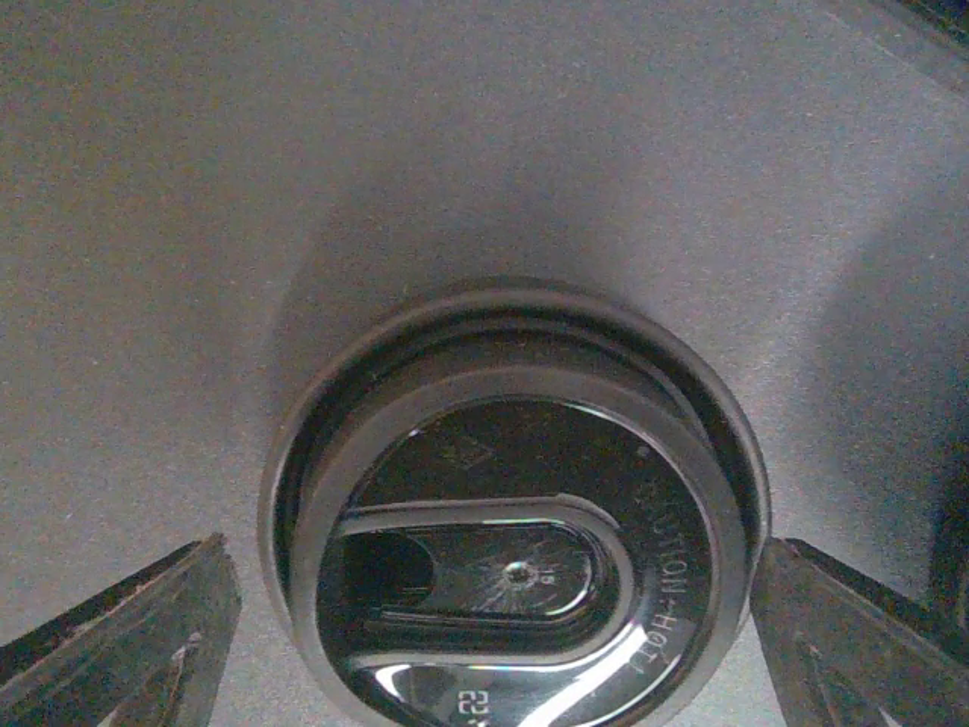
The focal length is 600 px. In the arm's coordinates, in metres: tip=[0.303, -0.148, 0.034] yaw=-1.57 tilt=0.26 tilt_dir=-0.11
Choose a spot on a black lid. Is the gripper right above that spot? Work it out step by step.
Black lid: pixel (515, 515)
Going straight down, the gripper lands at: (495, 571)
Offset right in the image ≈ 0.002 m
Offset up in the image ≈ 0.013 m
Image right, in the arm's axes = (cos(yaw), sin(yaw)) = (cos(-1.57), sin(-1.57)) = (0.001, -1.000)
Image up, in the arm's axes = (-sin(yaw), cos(yaw)) = (1.000, 0.001)
Move = offset right × image right + offset up × image up = 0.002 × (0.001, -1.000) + 0.013 × (1.000, 0.001) = (0.013, -0.002) m
New position = tip + move = (0.303, -0.148) + (0.013, -0.002) = (0.316, -0.150) m
Length of the move = √(0.013² + (-0.002)²) = 0.013 m
Lined up (within 0.02 m)? 0.013 < 0.02, so yes
